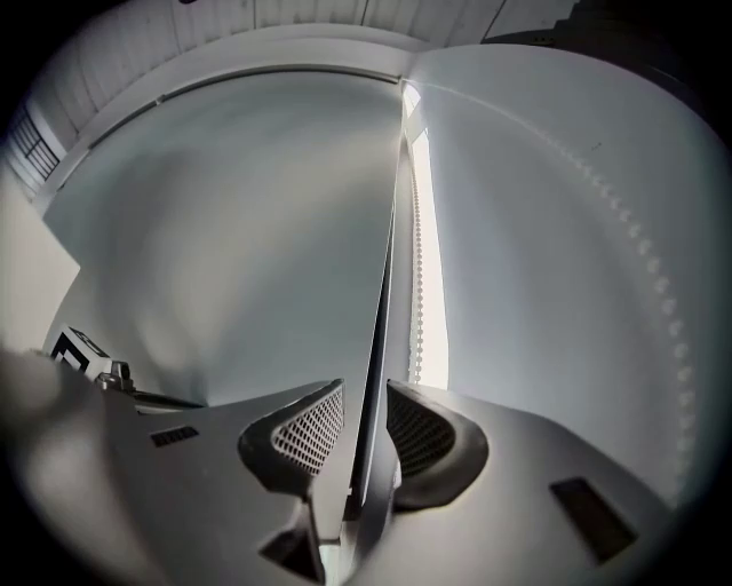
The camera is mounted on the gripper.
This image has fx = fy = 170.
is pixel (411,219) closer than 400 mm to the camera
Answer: Yes
